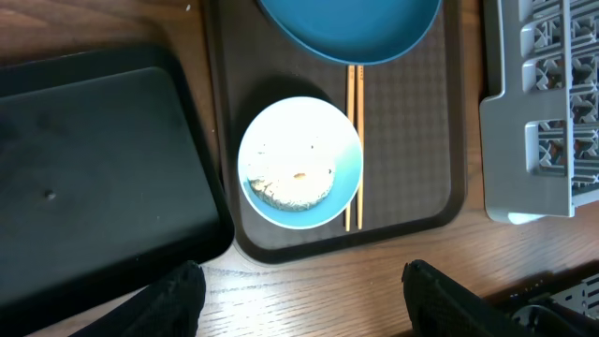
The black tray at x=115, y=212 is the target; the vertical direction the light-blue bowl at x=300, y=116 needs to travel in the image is down.
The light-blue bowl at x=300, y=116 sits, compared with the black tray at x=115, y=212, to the right in the photo.
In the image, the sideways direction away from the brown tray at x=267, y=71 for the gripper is right.
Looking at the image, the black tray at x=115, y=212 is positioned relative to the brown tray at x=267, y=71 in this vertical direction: down.
